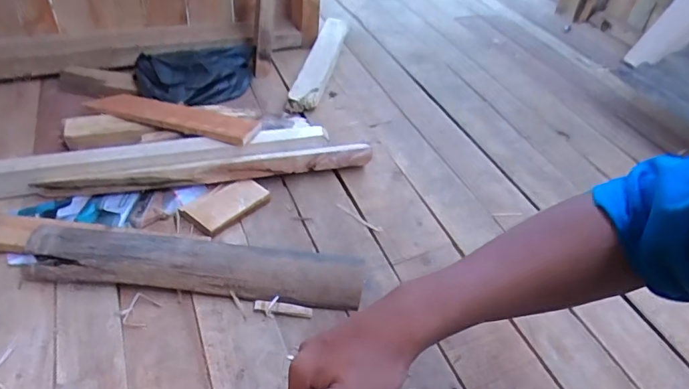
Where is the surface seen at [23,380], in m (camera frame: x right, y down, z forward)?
(-0.354, 0.205, 0.517)

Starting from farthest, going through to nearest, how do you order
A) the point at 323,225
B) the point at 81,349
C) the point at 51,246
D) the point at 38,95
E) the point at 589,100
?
1. the point at 589,100
2. the point at 38,95
3. the point at 323,225
4. the point at 51,246
5. the point at 81,349

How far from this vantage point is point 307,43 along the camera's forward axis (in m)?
1.278

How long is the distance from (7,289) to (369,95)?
73.8cm

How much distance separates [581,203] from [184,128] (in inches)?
25.35

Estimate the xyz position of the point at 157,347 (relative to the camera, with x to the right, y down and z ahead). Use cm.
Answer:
(-22.4, 18.2, 56.2)

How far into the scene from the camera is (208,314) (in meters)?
0.599

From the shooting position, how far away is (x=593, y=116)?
106.9 cm

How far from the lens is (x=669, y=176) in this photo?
32.3cm

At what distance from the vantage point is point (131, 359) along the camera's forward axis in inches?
21.58

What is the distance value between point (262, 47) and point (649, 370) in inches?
35.49

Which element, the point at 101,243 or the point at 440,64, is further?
the point at 440,64

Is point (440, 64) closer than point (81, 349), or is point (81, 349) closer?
point (81, 349)

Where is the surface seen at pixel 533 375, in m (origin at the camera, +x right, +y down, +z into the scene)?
(0.230, 0.220, 0.572)

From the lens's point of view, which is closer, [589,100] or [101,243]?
[101,243]

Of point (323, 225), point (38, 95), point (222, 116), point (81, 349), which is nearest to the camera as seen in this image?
point (81, 349)

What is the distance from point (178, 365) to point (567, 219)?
449 mm

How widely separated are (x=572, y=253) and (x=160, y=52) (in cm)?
92.5

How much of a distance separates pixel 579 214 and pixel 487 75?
889 millimetres

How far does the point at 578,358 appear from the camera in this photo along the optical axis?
1.929 ft

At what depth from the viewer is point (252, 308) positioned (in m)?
0.605

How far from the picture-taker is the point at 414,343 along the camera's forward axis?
32.8cm

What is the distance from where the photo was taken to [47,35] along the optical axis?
1.030 m
